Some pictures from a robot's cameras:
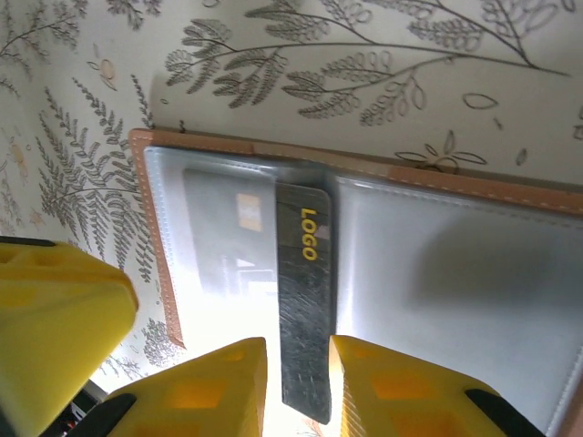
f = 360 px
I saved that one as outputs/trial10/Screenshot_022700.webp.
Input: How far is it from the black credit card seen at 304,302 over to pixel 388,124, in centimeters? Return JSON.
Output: {"answer_cm": 5.8}
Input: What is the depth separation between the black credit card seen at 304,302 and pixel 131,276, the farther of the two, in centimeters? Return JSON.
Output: {"answer_cm": 7.9}
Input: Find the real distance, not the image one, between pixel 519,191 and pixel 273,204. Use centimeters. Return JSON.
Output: {"answer_cm": 6.2}
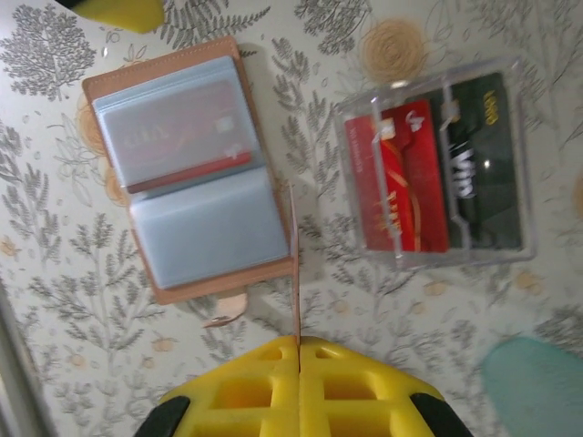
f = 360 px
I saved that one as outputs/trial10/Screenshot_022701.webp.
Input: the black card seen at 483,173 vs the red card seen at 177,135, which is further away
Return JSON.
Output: {"answer": "red card"}
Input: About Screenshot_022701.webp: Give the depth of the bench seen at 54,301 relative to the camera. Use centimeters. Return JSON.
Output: {"answer_cm": 26.0}
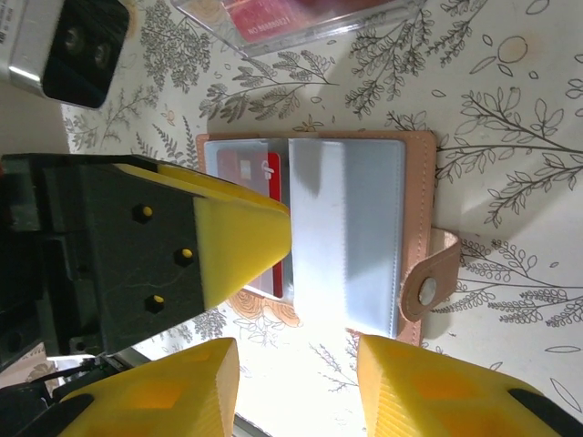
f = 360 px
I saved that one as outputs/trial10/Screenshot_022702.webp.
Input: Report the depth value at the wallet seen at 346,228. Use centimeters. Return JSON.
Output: {"answer_cm": 17.2}
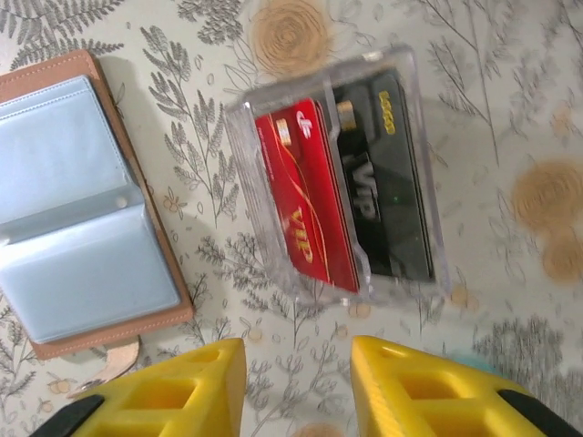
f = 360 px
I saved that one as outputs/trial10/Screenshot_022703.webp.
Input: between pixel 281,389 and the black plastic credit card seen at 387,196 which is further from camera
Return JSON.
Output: {"answer": "pixel 281,389"}
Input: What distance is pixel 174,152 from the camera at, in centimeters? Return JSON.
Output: {"answer_cm": 19.8}
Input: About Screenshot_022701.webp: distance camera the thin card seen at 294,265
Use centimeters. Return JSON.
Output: {"answer_cm": 24.3}
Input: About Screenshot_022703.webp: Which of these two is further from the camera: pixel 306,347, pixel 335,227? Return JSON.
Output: {"answer": "pixel 306,347"}
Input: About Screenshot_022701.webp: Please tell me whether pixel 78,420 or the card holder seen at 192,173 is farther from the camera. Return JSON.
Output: {"answer": "pixel 78,420"}
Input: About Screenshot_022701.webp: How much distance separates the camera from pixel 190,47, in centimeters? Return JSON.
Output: {"answer_cm": 22.9}
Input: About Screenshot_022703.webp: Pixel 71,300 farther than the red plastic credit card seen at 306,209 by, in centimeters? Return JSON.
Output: {"answer_cm": 3.8}
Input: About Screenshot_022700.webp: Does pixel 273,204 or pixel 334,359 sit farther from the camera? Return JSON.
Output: {"answer": "pixel 273,204"}
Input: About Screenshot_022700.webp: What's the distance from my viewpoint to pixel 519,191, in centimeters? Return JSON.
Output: {"answer_cm": 7.5}
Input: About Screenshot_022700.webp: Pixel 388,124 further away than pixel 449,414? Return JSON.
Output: {"answer": true}
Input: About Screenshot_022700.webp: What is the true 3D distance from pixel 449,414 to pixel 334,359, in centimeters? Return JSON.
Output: {"answer_cm": 3.0}
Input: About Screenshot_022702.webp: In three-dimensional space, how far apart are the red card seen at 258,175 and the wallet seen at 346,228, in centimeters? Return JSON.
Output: {"answer_cm": 6.2}
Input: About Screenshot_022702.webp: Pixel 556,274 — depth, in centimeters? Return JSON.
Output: {"answer_cm": 13.0}
